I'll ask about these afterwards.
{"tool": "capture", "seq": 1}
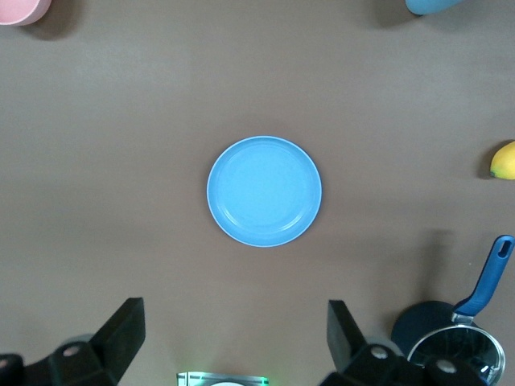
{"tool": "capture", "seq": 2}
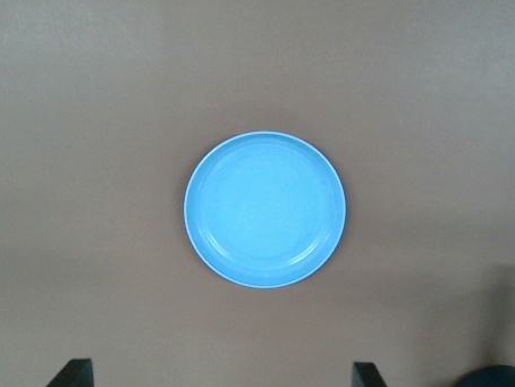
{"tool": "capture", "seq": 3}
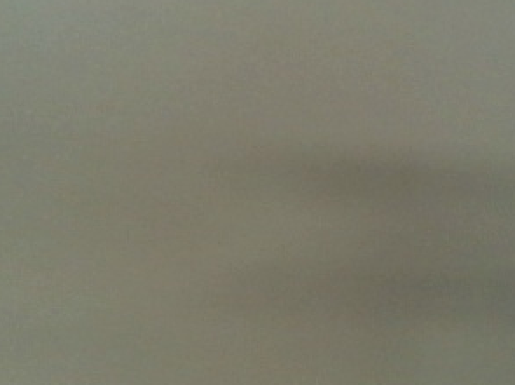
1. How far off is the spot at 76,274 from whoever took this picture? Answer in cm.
52.6 cm
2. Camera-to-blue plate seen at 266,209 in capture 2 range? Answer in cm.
56.3 cm
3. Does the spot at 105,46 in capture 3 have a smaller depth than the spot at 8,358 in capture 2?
yes
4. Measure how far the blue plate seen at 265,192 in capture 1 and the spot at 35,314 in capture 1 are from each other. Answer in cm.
54.7 cm
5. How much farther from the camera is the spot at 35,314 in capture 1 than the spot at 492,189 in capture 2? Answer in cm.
8.7 cm
